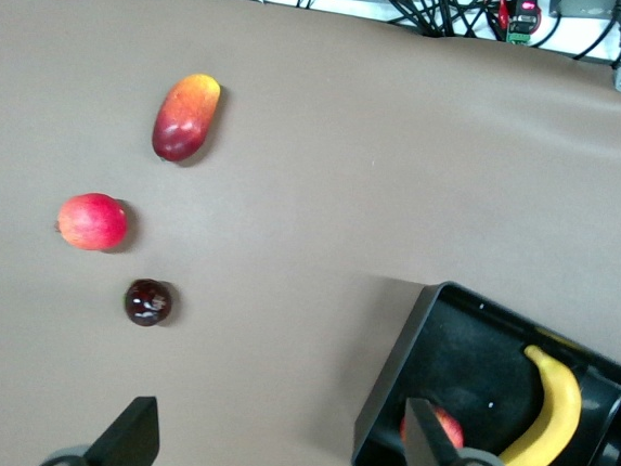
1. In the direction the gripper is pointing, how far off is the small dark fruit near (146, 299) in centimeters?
36.4 cm
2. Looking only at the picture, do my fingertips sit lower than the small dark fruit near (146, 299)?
yes
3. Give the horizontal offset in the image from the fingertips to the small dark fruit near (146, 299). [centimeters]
19.4 cm to the left
